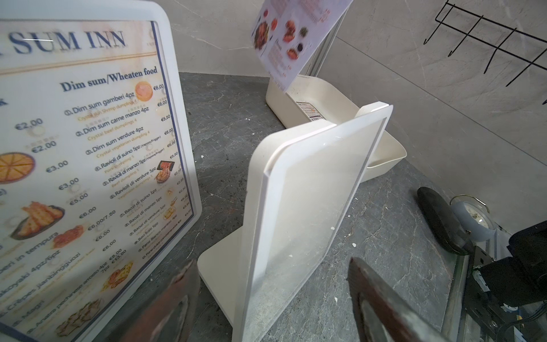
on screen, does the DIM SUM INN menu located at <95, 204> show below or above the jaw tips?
Above.
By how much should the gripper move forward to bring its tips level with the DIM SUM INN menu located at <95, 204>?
0.046 metres.
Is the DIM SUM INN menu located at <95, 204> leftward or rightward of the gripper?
Left.
